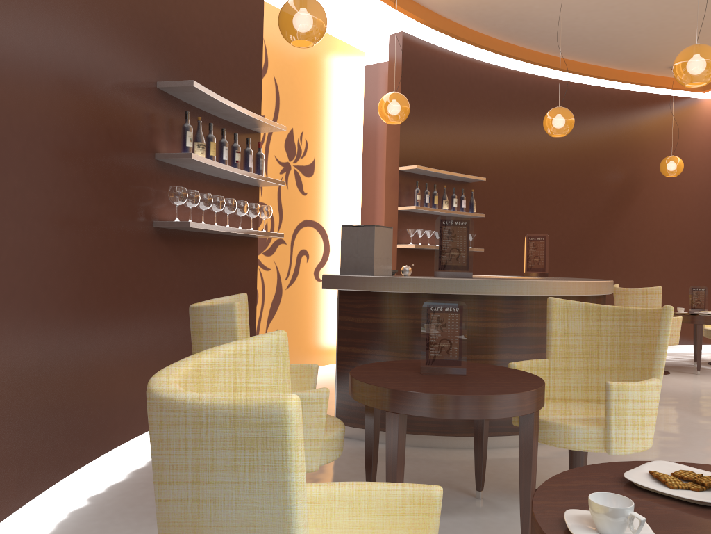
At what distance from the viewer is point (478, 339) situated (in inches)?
155

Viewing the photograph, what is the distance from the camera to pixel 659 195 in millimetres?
9087

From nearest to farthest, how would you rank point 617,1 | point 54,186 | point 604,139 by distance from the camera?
point 54,186 → point 617,1 → point 604,139

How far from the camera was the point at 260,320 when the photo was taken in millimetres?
6258

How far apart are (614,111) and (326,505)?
348 inches

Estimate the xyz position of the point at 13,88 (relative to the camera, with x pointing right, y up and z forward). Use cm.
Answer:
(-138, 72, 249)

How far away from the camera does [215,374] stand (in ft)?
3.90

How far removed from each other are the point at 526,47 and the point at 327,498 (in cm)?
765

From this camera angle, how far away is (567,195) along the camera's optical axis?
8590mm

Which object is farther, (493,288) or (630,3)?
(630,3)

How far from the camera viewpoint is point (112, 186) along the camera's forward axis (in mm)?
3375

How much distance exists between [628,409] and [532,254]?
3.38 metres

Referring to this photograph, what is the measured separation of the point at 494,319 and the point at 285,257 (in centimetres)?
308

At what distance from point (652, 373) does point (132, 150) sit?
3.02 meters

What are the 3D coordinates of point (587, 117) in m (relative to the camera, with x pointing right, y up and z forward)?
(3.28, 2.11, 8.70)

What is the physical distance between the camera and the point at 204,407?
736mm

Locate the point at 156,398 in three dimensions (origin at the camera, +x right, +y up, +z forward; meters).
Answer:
(-0.27, -0.18, 0.84)

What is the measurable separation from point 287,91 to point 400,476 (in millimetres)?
4931

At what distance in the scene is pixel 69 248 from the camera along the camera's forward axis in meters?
2.97

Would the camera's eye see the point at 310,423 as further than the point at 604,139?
No

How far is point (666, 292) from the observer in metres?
9.14

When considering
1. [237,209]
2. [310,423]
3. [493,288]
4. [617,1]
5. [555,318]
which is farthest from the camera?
[617,1]

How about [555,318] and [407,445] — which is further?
[407,445]
